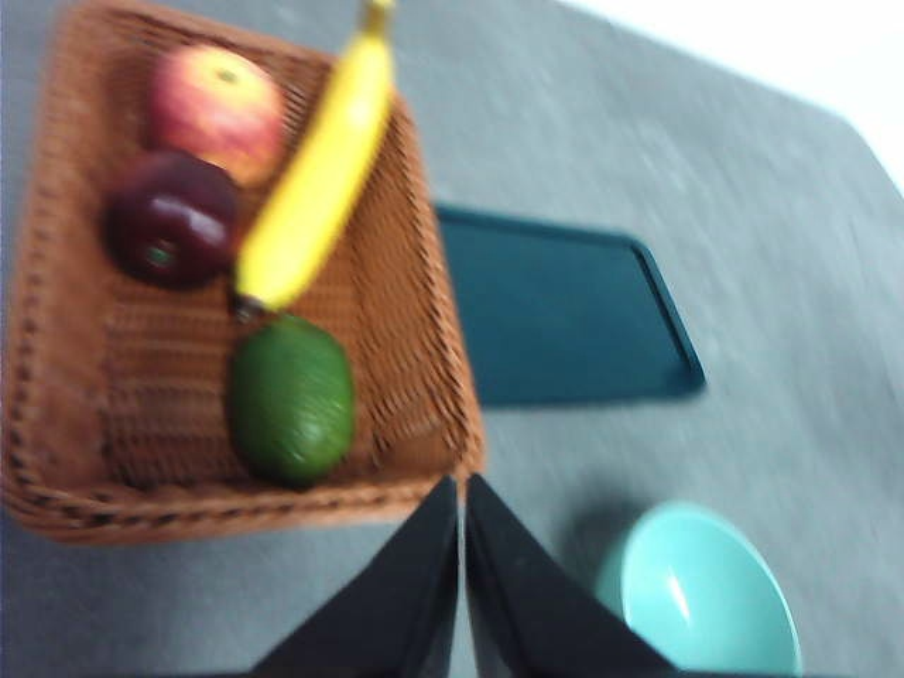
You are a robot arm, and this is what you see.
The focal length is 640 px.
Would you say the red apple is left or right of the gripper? Left
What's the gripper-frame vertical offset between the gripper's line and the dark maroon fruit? Up: 1.9 cm
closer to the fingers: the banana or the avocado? The avocado
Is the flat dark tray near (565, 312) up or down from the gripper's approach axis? Down
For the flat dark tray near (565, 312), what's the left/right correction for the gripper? Right: 7.7 cm
